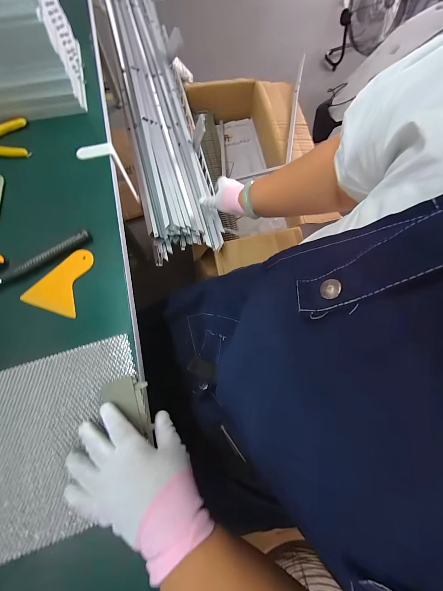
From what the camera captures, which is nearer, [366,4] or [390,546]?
[390,546]

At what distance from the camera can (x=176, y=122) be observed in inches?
25.63

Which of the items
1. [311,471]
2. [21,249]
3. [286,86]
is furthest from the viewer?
[286,86]

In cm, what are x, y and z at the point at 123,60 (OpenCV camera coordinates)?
(-26.9, -64.6, 62.6)

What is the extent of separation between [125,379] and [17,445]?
0.470 feet

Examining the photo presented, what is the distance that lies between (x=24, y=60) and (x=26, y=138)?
11.7cm

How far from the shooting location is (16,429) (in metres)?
0.284

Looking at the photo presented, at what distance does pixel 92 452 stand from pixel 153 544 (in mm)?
111

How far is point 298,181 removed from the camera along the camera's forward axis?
371 mm

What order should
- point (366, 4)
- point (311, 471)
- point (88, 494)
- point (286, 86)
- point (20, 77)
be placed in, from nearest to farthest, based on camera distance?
point (311, 471), point (88, 494), point (20, 77), point (286, 86), point (366, 4)

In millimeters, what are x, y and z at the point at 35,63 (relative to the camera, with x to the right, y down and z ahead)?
(-303, -377, 370)

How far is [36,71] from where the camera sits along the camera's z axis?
37.9cm

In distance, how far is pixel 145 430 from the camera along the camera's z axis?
29.1 cm

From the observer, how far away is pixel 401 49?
875mm

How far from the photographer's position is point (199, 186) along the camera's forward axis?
588mm

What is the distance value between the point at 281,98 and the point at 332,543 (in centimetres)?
99.9

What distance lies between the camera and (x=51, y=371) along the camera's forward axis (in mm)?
303

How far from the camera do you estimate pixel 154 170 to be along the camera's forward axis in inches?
22.24

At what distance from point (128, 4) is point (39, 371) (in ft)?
3.763

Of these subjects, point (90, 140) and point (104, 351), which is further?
point (90, 140)

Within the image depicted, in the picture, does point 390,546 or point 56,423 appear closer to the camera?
point 390,546

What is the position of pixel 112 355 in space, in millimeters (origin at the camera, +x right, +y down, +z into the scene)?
(-150, 82, 313)

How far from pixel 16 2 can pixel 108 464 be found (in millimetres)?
614
